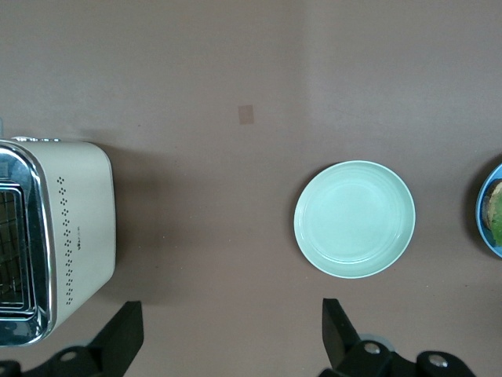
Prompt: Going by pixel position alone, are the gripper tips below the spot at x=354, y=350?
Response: No.

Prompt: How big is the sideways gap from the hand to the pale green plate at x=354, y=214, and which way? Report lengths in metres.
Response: I need to move sideways to line up with the pale green plate at x=354, y=214, and the move is 0.180 m to the right.

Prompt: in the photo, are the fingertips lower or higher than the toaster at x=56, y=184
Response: The fingertips are lower in the photo.

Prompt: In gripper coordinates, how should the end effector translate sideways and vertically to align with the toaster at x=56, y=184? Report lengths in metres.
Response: In the gripper's own frame, pointing the fingers straight at the toaster at x=56, y=184 calls for a shift of 0.223 m to the left and 0.054 m up.

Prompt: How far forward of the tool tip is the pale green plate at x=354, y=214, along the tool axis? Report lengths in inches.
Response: Measured along the approach axis, the fingertips are short of the pale green plate at x=354, y=214 by 13.7 in.

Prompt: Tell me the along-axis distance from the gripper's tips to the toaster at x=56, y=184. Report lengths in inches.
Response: The forward distance from the fingertips along the gripper's axis to the toaster at x=56, y=184 is 7.8 in.

